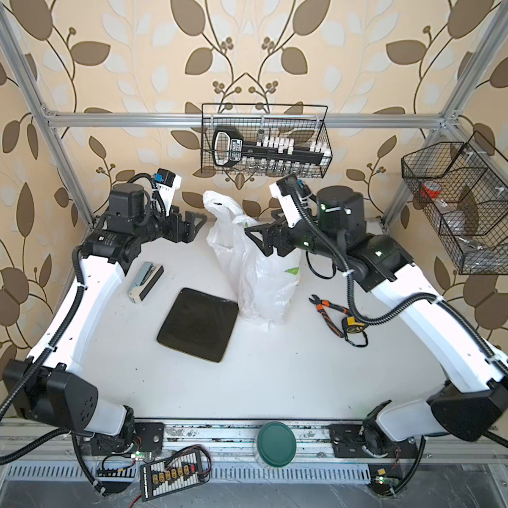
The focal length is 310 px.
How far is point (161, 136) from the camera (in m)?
0.998
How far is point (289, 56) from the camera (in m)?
0.819
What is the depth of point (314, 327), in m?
0.936
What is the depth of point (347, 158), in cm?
105.2
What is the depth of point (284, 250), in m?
0.598
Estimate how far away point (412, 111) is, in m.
0.928
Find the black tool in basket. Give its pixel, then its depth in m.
(228, 149), 0.863 m
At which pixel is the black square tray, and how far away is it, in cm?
(202, 324), 93.2 cm
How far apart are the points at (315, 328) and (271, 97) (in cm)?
69.0
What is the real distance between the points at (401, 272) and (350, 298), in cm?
8.4
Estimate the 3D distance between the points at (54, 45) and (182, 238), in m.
0.628
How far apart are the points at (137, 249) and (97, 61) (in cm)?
60.7
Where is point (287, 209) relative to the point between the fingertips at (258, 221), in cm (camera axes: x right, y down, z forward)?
4.8, -1.8, -6.5
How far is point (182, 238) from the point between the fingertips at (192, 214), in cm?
9.4
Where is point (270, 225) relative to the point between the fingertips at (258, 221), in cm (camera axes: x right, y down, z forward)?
0.9, 1.6, -9.9
